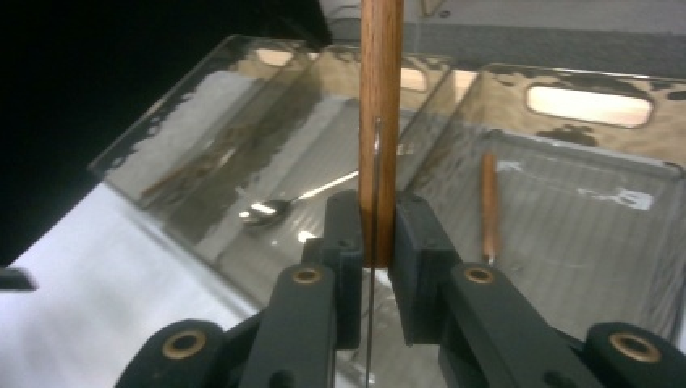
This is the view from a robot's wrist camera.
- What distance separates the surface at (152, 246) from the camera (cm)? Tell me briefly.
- The range from the camera to the surface at (152, 246) is 41.1 cm.
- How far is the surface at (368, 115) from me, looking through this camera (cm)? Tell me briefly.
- From where the picture was taken, the surface at (368, 115) is about 8.6 cm away.
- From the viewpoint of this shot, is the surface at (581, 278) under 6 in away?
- Nope
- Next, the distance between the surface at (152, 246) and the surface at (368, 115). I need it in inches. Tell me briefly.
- Measured point to point, the surface at (152, 246) and the surface at (368, 115) are 16.0 in apart.
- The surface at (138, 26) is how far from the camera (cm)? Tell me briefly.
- The z-distance from the camera to the surface at (138, 26) is 51.3 cm.
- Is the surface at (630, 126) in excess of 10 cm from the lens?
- Yep
